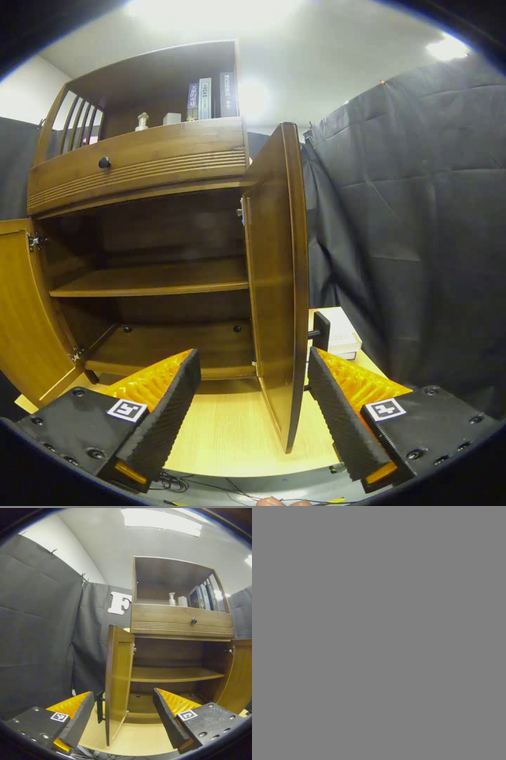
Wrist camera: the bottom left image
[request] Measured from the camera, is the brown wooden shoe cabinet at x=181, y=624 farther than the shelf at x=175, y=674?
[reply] no
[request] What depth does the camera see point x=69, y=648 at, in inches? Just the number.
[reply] 38
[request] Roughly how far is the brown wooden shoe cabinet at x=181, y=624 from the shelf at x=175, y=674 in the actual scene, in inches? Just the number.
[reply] 13
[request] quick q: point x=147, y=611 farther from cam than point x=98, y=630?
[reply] no
